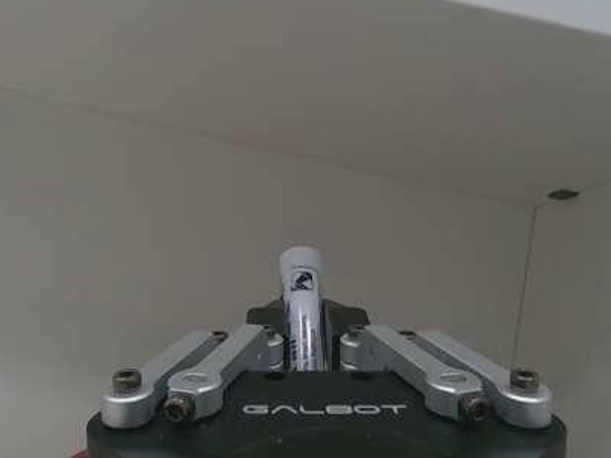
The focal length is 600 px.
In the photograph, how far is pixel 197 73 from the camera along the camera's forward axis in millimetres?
302

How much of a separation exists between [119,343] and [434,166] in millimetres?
236

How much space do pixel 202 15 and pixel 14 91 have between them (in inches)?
9.49

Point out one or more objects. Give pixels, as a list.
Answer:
- pen (300, 307)

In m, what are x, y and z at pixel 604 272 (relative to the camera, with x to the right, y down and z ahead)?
(0.159, 0.022, 0.326)

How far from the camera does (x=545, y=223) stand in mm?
409

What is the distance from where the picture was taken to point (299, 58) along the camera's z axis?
259 millimetres

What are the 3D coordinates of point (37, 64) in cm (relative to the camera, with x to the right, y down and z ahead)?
(-16.1, -9.8, 34.0)

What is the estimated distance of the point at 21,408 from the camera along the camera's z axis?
38.5cm

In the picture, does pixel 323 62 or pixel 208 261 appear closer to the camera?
pixel 323 62

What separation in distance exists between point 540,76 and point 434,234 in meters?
0.202

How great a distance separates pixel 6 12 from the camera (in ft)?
0.901

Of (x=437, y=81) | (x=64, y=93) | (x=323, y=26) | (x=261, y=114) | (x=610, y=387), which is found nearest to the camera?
(x=323, y=26)

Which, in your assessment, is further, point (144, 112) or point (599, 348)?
point (144, 112)

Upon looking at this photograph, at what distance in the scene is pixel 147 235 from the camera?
407 mm

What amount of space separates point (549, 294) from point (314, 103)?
0.195 metres

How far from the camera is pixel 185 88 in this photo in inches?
12.89

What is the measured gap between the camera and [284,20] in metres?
0.229
